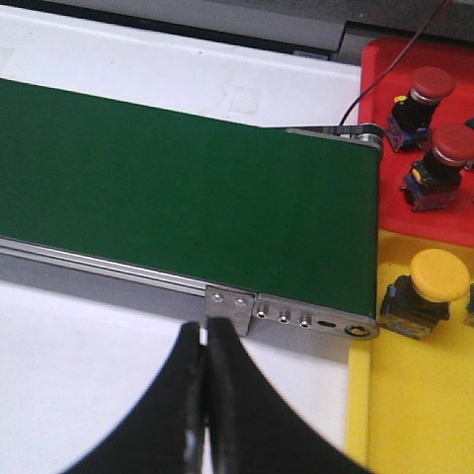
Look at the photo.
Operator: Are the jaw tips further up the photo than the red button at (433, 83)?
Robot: no
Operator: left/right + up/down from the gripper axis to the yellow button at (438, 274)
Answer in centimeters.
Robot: 14.8cm right, then 6.9cm down
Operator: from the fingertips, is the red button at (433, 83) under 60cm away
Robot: yes
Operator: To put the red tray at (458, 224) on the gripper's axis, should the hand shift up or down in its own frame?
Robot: down
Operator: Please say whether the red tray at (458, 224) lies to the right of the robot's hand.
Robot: yes
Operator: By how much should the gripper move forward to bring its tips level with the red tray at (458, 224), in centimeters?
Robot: 30.7cm
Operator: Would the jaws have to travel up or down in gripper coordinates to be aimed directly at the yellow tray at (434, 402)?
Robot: down
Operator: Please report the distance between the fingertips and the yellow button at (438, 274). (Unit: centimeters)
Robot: 25.0cm
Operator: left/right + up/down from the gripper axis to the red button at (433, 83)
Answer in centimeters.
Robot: 19.2cm right, then 3.7cm up
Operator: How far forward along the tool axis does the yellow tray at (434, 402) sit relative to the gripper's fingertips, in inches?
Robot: 7.2in
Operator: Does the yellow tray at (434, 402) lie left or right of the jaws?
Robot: right
